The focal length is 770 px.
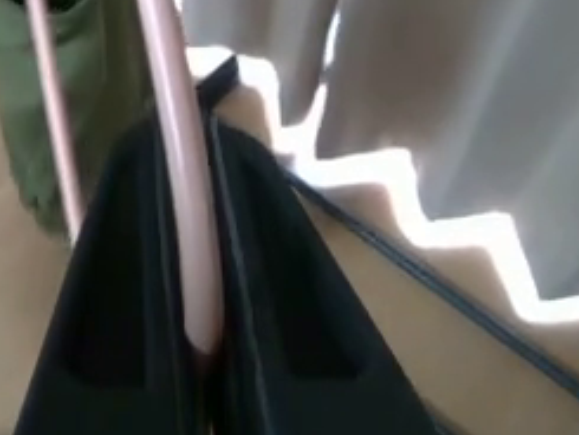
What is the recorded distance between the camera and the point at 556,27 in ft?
2.60

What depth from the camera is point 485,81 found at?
0.93 metres

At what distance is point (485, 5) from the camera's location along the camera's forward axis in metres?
0.84

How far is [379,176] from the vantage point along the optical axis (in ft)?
3.75

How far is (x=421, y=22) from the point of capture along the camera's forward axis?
870 millimetres

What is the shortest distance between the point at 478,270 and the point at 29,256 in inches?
24.24

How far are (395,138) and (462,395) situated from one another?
34.0 cm

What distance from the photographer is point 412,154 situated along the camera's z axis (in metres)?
1.12

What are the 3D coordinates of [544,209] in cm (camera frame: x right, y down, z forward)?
(31.4, -1.2, 106.2)

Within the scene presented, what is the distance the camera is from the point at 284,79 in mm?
1097

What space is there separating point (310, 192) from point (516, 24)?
0.40 m

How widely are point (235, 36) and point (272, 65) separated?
0.07 meters

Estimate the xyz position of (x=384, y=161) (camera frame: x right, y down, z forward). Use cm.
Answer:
(12.7, -8.0, 113.7)

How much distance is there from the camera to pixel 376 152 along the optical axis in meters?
1.13

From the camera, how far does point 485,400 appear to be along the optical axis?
103.6cm

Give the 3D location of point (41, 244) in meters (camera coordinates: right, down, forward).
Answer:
(-0.356, 0.041, 1.067)

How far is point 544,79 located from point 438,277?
33.7cm

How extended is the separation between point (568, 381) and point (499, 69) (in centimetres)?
41.2
